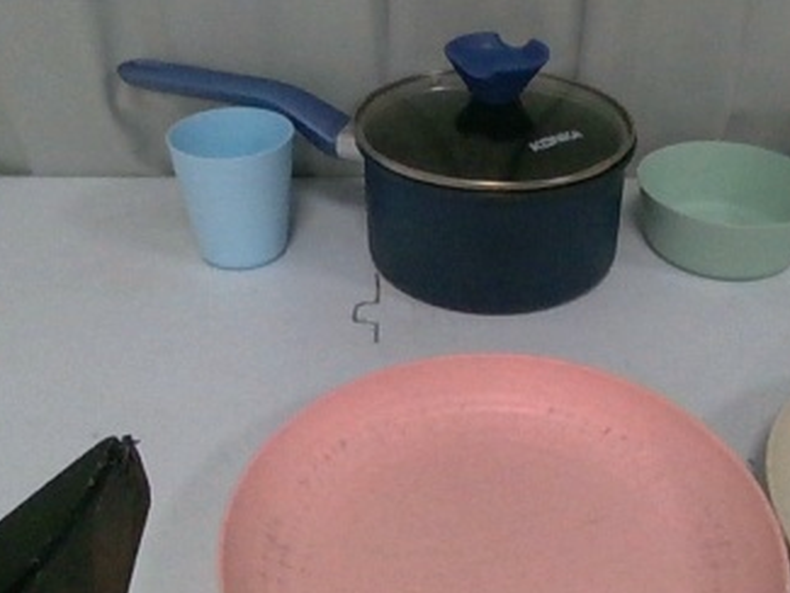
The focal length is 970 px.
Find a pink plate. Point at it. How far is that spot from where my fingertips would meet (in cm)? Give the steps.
Where the fingertips would meet: at (517, 446), depth ≈ 10.2 cm
Pink plate: at (506, 574), depth ≈ 40.8 cm
Ahead = object depth − fingertip depth = 40.8 − 10.2 = 30.6 cm
Right of the fingertips ≈ 2.3 cm
Down from the fingertips ≈ 11.9 cm
Distance = √(ahead² + right² + down²) = √(30.6² + 2.3² + 11.9²) = 32.9 cm
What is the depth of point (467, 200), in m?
0.527
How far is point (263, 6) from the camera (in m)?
0.628
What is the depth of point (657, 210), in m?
0.615
